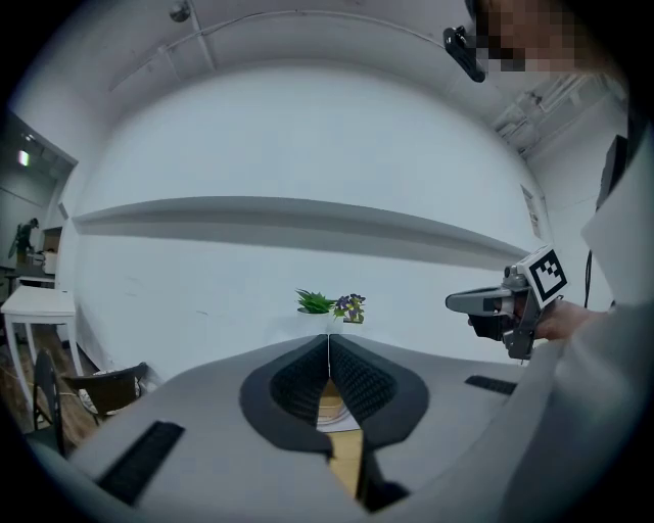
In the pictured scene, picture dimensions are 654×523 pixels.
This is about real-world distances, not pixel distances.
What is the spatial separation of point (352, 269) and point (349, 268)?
0.011 m

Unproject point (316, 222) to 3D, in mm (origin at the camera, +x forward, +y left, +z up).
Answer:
(699, 56, 182)

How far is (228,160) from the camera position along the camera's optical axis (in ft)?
1.727

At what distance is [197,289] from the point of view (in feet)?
1.955

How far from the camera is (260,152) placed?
545 millimetres

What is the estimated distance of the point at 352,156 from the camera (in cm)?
58.7

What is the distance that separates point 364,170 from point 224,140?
676mm

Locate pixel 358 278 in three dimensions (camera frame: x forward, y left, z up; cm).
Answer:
(69.3, -13.6, -7.8)

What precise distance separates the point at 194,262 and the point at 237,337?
416 millimetres

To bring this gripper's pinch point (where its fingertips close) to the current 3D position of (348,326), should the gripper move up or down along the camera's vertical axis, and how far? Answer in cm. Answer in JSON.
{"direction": "down", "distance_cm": 16.0}

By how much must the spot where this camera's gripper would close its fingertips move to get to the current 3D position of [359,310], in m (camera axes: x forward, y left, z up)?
(0.397, -0.097, -0.113)

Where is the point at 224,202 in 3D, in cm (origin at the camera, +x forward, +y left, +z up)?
(56.6, 44.7, 25.3)

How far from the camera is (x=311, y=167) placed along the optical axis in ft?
1.835

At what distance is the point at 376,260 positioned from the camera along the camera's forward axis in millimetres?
713

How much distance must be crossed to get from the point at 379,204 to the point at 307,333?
541 millimetres

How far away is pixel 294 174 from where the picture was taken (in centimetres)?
54.7

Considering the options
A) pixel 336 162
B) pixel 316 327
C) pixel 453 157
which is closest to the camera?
pixel 316 327

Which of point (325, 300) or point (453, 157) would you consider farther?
point (453, 157)

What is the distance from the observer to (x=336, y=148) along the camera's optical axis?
0.585 meters

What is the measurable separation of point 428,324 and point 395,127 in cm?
110.4

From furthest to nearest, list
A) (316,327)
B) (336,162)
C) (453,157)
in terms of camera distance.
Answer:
(453,157)
(336,162)
(316,327)

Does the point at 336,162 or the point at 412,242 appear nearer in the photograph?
the point at 336,162

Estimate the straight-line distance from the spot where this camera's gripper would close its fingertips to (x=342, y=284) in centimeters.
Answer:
57.6

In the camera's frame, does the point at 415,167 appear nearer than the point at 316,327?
No

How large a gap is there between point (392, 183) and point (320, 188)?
0.315 m

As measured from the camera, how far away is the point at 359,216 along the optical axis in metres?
0.655

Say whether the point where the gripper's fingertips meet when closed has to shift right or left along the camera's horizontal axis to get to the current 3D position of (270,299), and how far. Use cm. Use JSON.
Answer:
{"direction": "left", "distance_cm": 26.0}
